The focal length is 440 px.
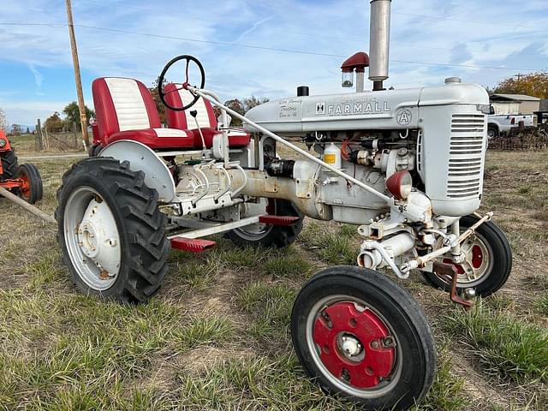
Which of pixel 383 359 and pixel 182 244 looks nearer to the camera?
pixel 383 359

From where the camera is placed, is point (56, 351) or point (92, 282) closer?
point (56, 351)

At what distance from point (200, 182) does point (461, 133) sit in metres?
1.98

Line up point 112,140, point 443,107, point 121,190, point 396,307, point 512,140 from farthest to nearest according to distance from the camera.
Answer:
point 512,140 > point 112,140 > point 121,190 > point 443,107 > point 396,307

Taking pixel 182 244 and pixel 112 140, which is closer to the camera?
pixel 182 244

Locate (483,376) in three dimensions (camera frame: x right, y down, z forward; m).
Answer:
(1.10, 0.90, 2.29)

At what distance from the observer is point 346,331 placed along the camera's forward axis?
2033 millimetres

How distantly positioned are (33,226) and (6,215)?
3.24ft

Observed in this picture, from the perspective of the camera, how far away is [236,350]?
2.54 m

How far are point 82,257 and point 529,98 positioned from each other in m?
36.0

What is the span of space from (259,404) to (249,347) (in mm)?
526

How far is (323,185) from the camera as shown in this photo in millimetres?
2947

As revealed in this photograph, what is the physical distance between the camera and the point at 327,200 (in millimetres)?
2930

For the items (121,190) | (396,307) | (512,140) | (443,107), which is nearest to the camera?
(396,307)

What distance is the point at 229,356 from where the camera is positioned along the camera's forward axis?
2.46m

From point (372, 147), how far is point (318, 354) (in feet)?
4.18

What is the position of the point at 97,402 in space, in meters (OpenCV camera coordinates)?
(-0.81, 0.91, 2.00)

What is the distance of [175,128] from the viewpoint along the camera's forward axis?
4410 millimetres

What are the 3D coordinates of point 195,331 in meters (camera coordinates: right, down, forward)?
(-0.47, 0.76, 2.63)

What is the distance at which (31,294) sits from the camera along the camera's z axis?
3.19m

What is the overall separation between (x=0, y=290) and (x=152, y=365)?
64.1 inches

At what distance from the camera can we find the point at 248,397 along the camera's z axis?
2107 mm

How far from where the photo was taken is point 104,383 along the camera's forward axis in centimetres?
215
